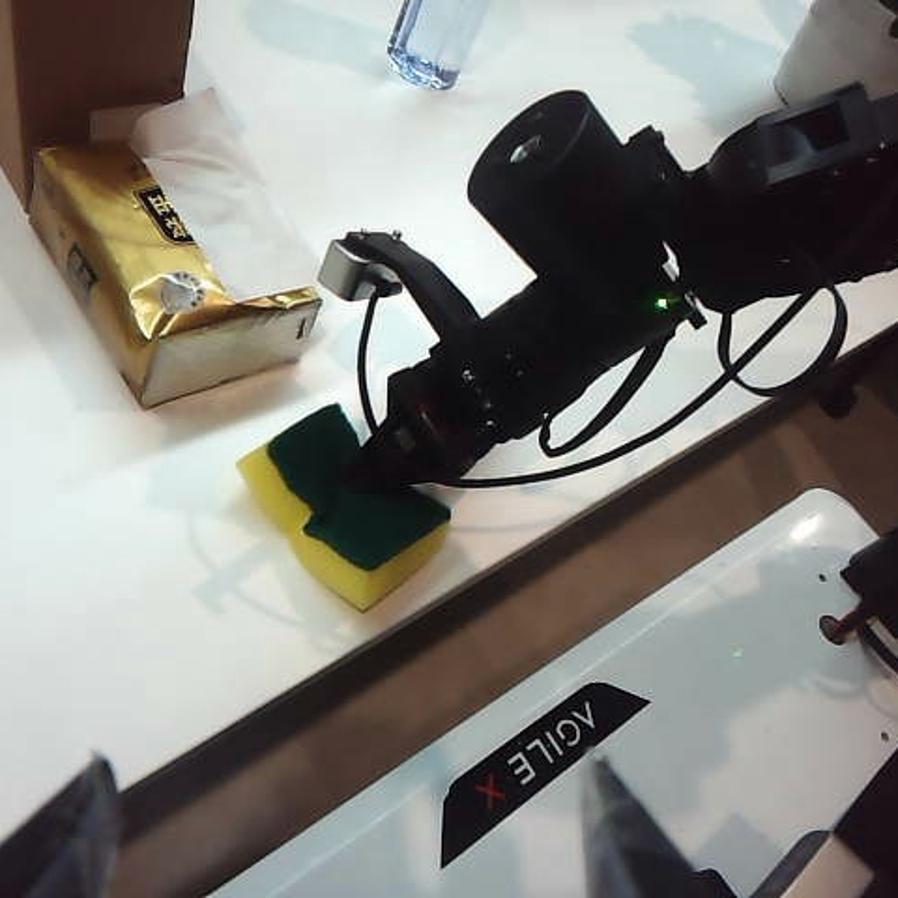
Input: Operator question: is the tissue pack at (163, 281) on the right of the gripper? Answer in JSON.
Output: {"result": false}
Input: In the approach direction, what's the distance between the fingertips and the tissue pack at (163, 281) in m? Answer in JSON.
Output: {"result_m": 0.344}
